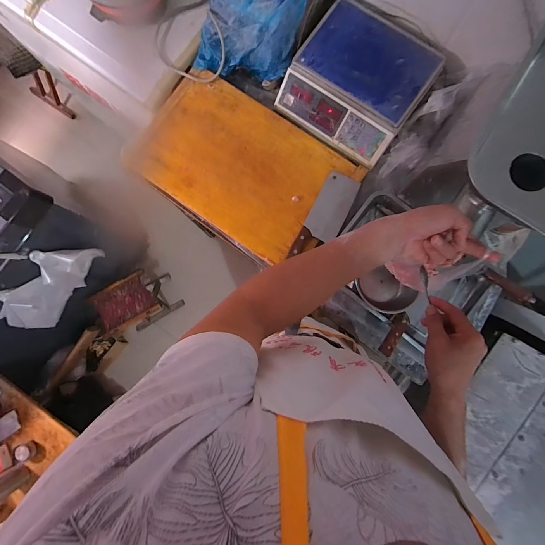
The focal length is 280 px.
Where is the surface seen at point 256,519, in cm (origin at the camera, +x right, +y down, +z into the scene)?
(-0.8, 13.2, 15.1)

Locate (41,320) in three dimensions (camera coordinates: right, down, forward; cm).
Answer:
(-92.0, 19.0, 113.0)

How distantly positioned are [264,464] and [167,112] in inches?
36.07

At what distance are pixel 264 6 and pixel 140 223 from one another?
1223 millimetres

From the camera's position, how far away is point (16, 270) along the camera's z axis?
0.943 meters

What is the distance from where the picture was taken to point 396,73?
2.420ft

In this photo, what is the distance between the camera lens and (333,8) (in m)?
0.747

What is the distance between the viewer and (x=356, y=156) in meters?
0.804

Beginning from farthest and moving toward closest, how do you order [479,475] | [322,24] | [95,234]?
[95,234] > [322,24] > [479,475]

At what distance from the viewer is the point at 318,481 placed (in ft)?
0.591

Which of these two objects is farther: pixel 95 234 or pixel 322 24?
pixel 95 234

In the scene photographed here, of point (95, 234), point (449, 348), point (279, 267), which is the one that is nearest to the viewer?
point (279, 267)

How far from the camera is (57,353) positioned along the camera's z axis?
1419mm

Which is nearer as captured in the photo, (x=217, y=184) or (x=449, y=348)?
(x=449, y=348)

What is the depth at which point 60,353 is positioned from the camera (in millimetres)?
1432

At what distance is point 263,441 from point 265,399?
55mm

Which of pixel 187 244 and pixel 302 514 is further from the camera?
pixel 187 244

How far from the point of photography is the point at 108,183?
1.497m

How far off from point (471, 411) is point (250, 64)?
1.098 m

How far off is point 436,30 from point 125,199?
4.871ft

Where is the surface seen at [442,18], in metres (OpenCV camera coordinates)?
(0.420, -0.629, 0.702)

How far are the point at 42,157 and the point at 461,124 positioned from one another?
2.361 metres

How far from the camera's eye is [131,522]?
0.131 metres
